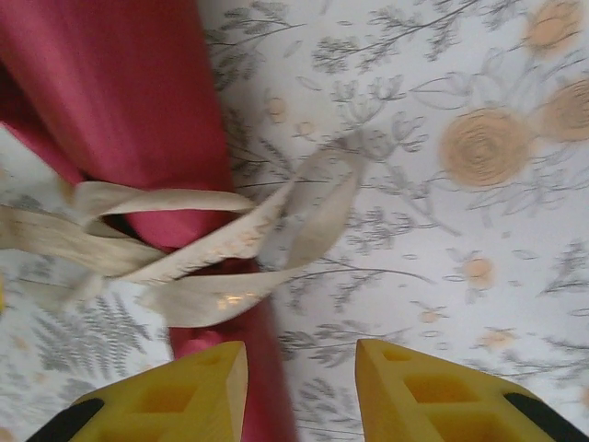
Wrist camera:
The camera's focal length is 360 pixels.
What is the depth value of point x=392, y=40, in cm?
16.8
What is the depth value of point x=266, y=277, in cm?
17.5
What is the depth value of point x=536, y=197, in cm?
17.6
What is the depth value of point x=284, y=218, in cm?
21.9
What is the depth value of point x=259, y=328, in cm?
19.7
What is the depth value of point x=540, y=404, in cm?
6.0
